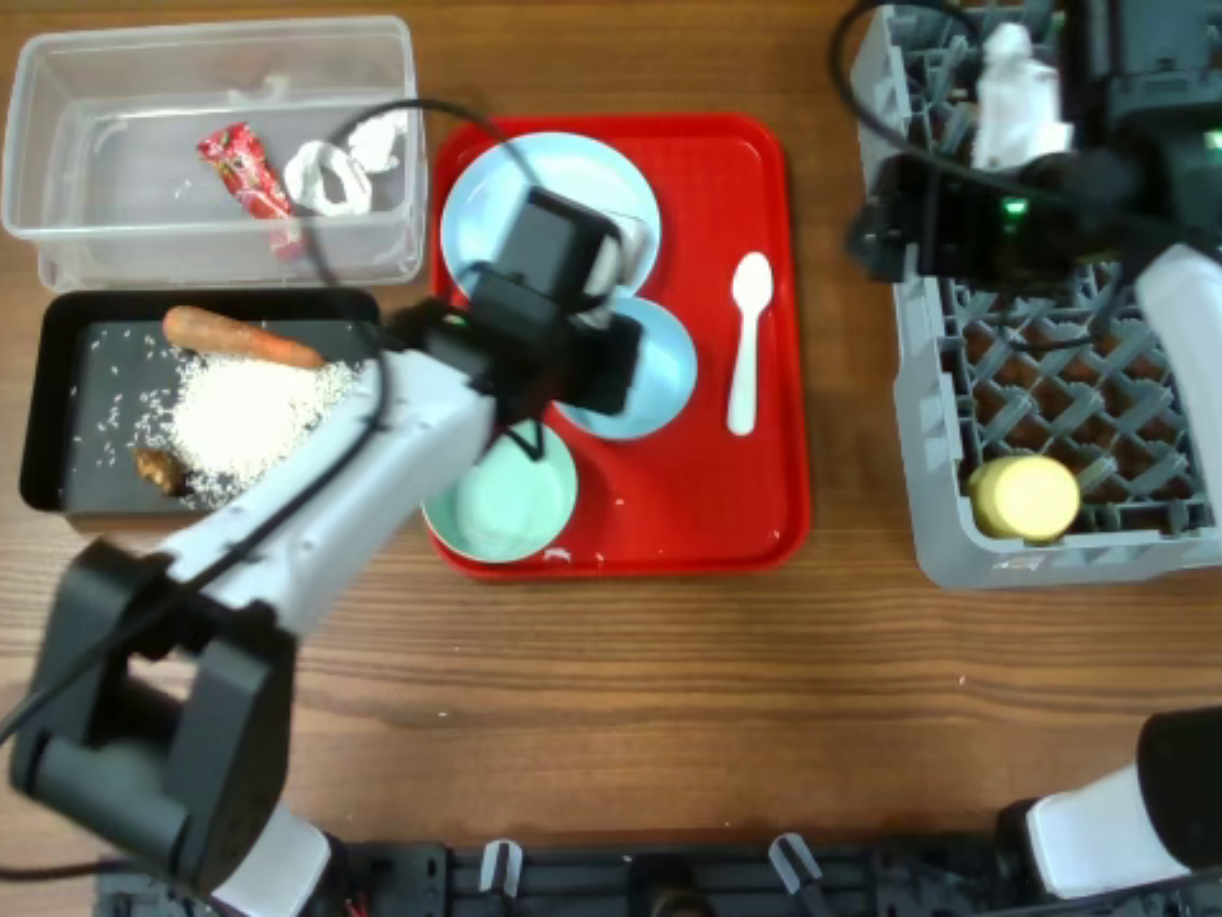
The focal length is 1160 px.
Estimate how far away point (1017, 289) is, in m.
0.644
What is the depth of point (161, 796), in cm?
44.7
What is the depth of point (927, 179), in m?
0.615
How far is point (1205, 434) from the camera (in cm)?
46.3
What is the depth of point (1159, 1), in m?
0.508
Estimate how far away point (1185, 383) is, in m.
0.473
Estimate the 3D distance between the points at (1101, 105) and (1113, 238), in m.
0.064
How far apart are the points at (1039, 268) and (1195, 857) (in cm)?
29.2
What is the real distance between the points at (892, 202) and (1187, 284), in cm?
20.5
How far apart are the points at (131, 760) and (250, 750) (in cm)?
5.8
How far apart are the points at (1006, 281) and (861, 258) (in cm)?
8.3
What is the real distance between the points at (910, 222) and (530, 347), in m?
0.219
